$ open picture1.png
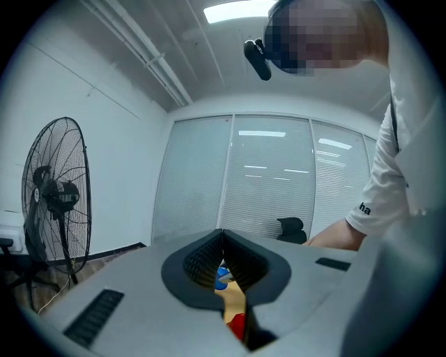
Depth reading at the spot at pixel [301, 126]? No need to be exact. 1128 millimetres
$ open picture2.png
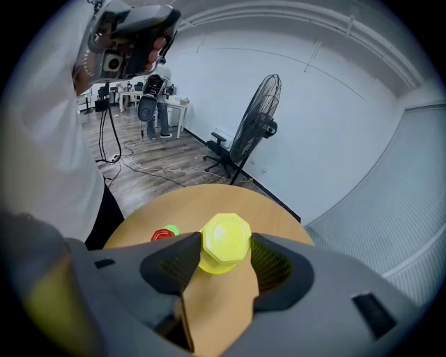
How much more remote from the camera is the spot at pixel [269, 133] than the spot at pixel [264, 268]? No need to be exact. 684 millimetres
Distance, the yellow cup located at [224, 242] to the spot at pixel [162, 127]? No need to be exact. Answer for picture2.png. 2625 millimetres
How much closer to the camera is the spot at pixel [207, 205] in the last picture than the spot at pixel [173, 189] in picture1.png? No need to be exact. 1008 millimetres
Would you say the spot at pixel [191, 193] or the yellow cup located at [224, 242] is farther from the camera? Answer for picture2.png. The spot at pixel [191, 193]
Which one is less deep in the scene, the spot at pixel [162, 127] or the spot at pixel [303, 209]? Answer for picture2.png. The spot at pixel [303, 209]
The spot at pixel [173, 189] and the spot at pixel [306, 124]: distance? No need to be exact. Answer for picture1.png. 2077 millimetres
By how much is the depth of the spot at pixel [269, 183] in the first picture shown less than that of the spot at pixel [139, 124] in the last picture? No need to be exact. 1137 millimetres
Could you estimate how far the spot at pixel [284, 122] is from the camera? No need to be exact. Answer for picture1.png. 1193 millimetres
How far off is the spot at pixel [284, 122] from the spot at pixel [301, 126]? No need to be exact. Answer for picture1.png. 237 millimetres
